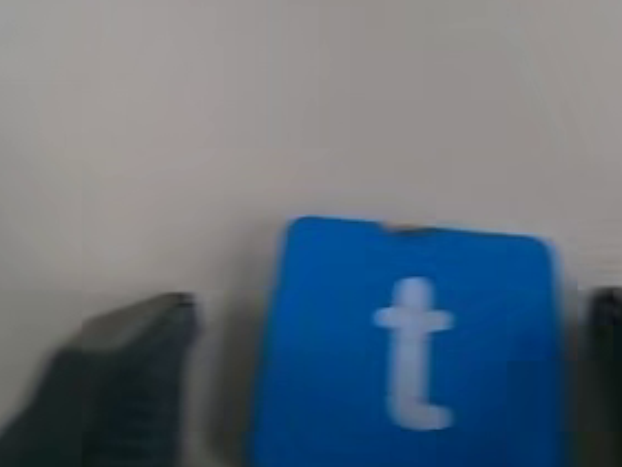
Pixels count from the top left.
Camera-to-surface at (260, 218) range (millimeters)? A rough figure will do. 114 millimetres
How far does the surface at (490, 277) sit from the surface at (543, 324) (millimeters)? A rough figure will do. 8 millimetres
From the camera, how far is the surface at (182, 304) (millimeters)? A rough figure will do. 104 millimetres
Tell me the distance between the camera and the surface at (543, 324). Report lengths in millimeters. A rough figure will do. 95 millimetres
Where along the depth axis is the surface at (317, 211), counting from the camera (millimeters)? A rough figure will do. 114 millimetres
